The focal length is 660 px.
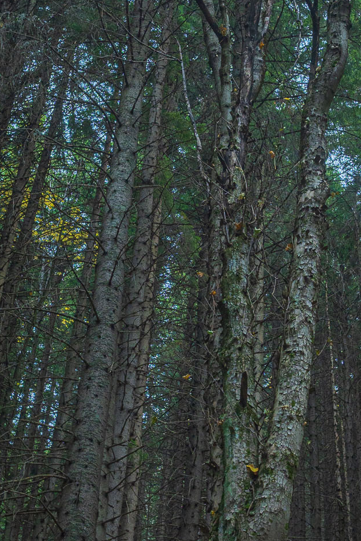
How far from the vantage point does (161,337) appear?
1755 cm

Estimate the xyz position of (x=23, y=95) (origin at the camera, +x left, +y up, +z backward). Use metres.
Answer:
(2.37, 2.65, -9.95)

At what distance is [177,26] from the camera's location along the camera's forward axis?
378 inches

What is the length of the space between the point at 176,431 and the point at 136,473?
174 inches

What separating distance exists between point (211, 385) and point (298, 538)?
19654mm

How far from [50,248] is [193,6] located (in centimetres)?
501

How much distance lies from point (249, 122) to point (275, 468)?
2.64 m

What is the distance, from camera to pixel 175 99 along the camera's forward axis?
1209 centimetres

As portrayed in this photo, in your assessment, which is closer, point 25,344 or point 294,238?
point 294,238

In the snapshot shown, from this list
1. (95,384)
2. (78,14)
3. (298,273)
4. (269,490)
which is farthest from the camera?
(78,14)

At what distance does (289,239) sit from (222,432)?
405 centimetres

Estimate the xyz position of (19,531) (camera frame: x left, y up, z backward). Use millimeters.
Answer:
(4534, -7378, -19217)

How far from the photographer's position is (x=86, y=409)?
5.80m

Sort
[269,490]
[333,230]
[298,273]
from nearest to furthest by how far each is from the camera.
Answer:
[269,490] < [298,273] < [333,230]

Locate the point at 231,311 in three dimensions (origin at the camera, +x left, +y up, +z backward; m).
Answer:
(-0.34, -0.27, -4.34)

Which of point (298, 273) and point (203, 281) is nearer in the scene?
point (298, 273)

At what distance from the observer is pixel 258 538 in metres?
3.49

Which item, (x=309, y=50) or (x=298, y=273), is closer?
(x=298, y=273)

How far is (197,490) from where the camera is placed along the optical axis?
1196 cm

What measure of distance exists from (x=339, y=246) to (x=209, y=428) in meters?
11.8

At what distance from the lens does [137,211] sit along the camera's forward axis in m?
10.2

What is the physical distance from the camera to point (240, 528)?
3603 mm

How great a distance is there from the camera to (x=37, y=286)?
1232cm
